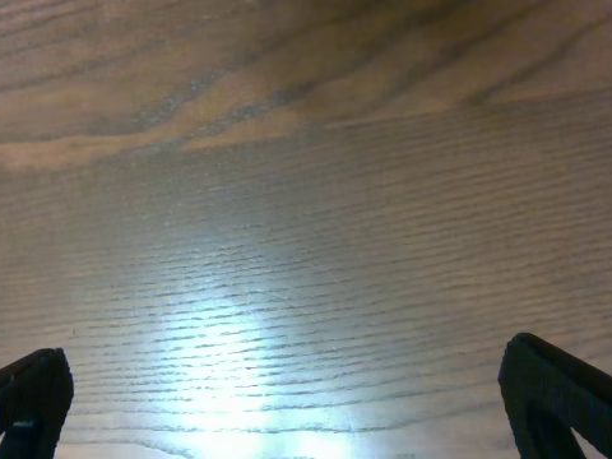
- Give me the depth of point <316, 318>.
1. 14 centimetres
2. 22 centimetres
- 2. 22 centimetres
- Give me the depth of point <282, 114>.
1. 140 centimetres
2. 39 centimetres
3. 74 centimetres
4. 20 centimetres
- 4. 20 centimetres
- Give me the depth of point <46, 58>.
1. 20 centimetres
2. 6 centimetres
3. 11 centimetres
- 1. 20 centimetres
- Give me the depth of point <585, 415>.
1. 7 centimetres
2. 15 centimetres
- 1. 7 centimetres
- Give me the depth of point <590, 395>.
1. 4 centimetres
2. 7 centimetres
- 2. 7 centimetres
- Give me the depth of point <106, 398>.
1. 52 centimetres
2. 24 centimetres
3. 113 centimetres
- 2. 24 centimetres
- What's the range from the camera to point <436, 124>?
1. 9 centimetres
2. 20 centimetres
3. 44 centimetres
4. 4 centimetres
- 2. 20 centimetres
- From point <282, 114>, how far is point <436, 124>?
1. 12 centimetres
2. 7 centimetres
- 2. 7 centimetres
